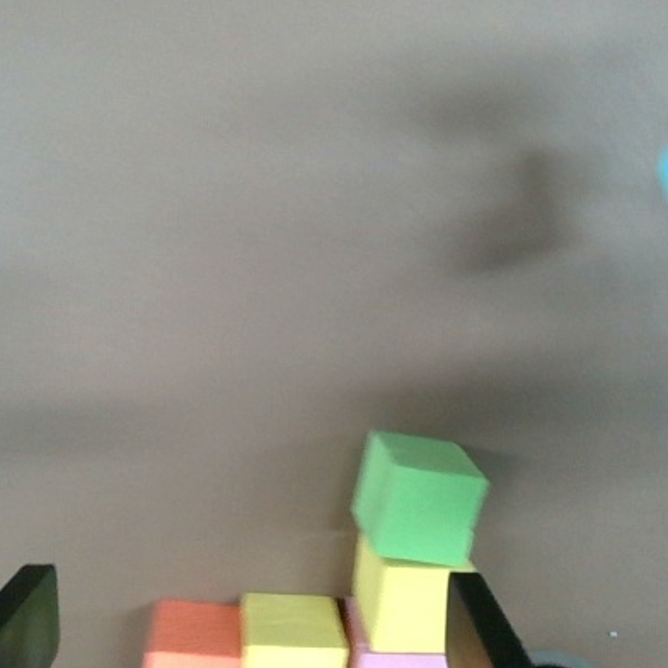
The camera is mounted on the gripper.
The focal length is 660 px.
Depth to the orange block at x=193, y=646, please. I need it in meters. 0.418 meters
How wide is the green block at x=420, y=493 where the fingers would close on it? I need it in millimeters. 83 millimeters
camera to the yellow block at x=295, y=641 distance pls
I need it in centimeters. 42.3 centimeters
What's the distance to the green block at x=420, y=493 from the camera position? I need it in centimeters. 40.1 centimeters
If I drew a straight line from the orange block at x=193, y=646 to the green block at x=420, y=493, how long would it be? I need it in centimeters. 17.4 centimeters
